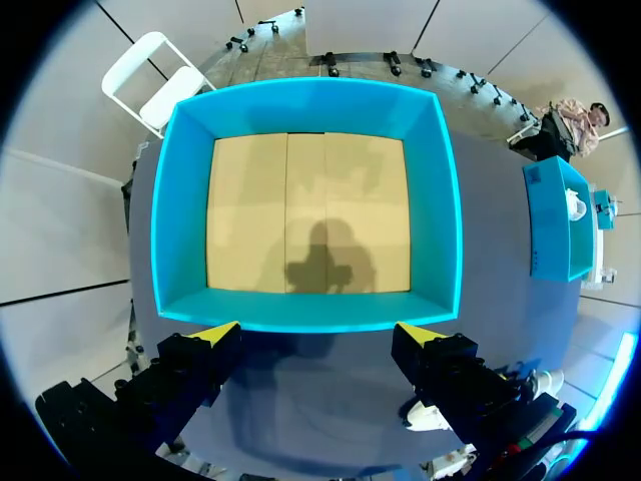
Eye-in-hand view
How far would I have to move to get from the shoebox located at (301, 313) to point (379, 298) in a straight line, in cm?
Roughly 12.6 cm
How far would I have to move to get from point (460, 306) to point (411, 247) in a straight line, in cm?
Roughly 17.6 cm
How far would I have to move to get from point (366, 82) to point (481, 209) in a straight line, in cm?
Roughly 34.4 cm
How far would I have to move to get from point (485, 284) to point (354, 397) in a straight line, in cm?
Roughly 36.4 cm
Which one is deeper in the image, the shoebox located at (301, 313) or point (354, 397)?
Point (354, 397)
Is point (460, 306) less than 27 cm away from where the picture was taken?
No
